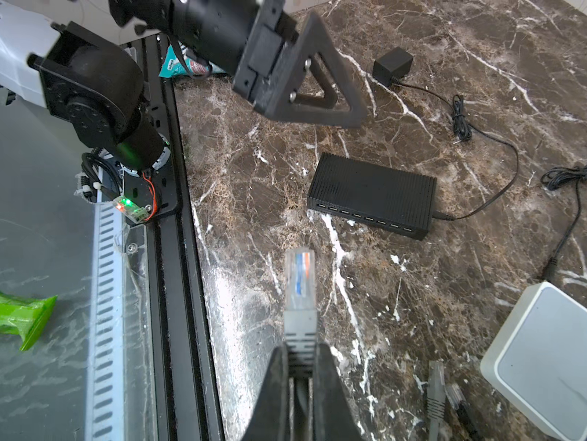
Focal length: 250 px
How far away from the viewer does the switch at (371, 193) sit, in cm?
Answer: 28.3 cm.
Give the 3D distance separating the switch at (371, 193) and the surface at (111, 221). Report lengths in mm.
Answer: 337 mm.
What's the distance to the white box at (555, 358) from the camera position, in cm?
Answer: 20.3 cm.
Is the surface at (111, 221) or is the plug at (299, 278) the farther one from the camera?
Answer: The surface at (111, 221).
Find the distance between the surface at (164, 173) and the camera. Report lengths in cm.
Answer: 35.2 cm.
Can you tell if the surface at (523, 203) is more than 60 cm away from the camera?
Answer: No.
